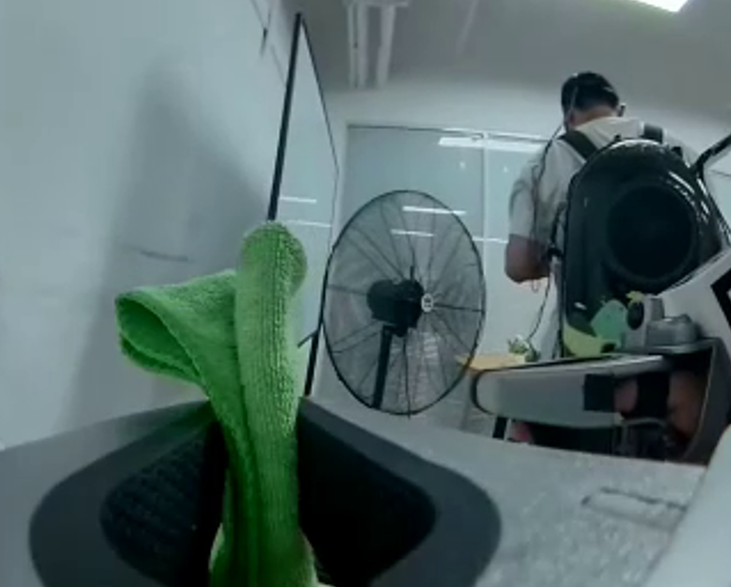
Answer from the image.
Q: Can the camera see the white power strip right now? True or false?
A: false
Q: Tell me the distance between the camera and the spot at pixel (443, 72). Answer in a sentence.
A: The spot at pixel (443, 72) sits 279.4 cm from the camera.
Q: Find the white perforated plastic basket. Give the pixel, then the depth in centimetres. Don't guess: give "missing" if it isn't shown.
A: missing
